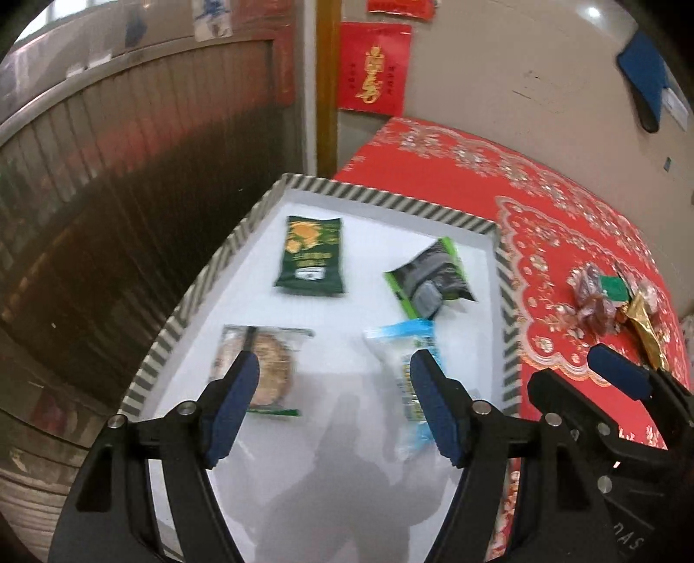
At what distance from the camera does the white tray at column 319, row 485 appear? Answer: It's about 12.2 centimetres away.
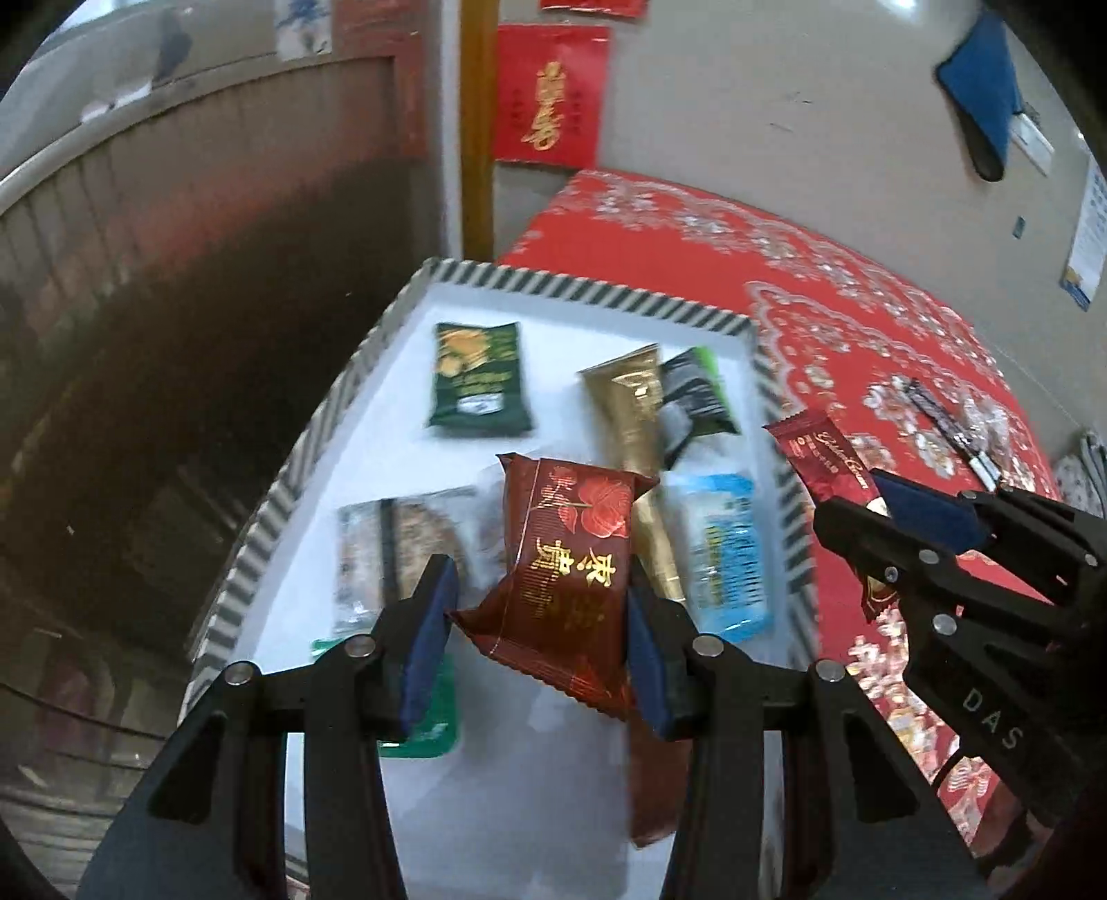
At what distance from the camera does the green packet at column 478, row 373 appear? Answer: It's about 23.0 centimetres away.
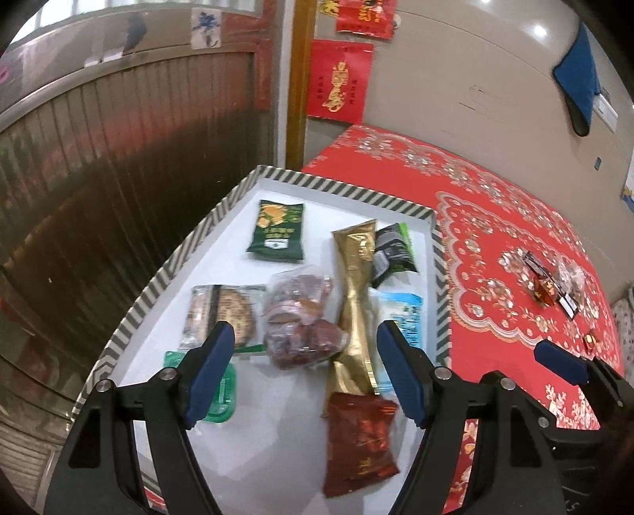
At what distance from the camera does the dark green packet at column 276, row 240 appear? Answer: It's about 23.2 centimetres away.
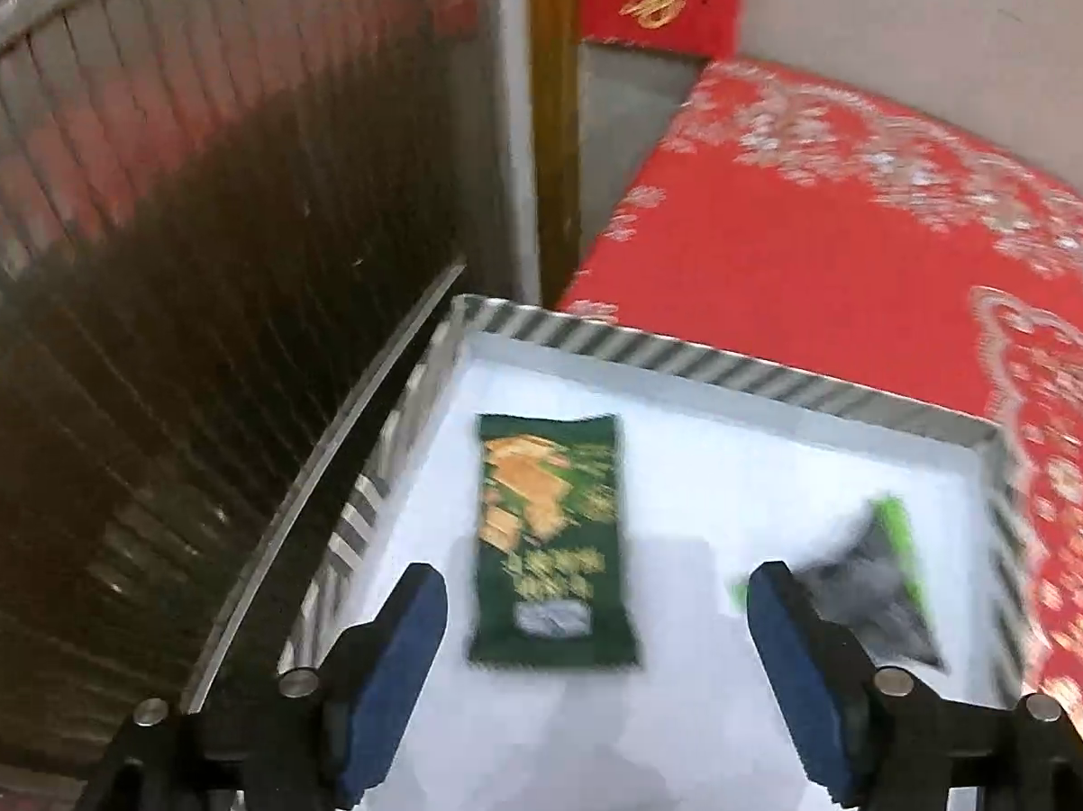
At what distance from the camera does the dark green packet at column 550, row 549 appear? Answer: It's about 17.5 centimetres away.
